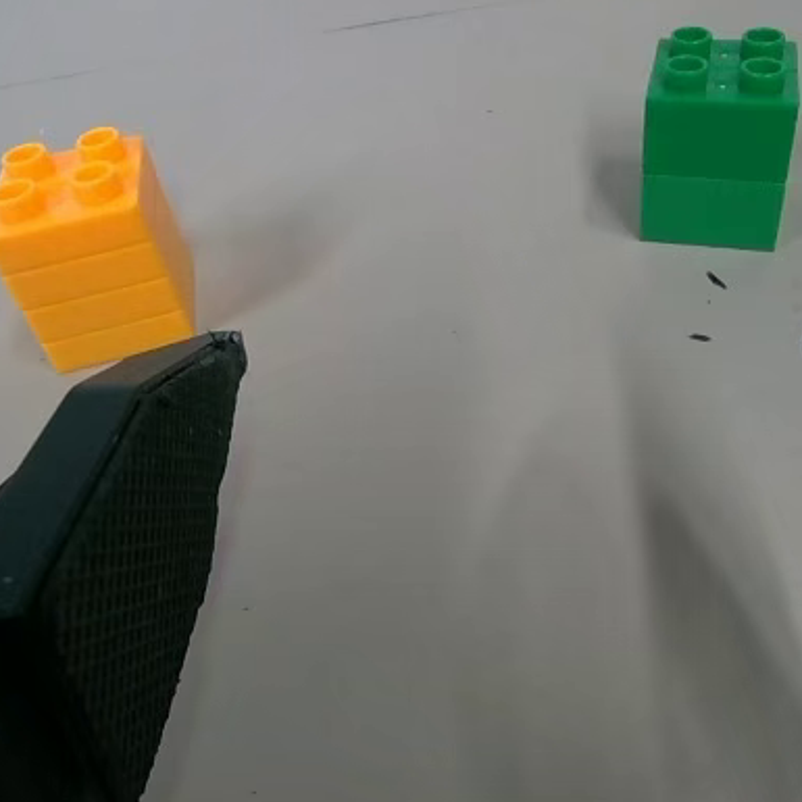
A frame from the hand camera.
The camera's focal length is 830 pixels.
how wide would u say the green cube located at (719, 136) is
roughly 0.030m

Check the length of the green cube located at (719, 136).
roughly 0.045m

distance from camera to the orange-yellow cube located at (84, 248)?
roughly 0.159m

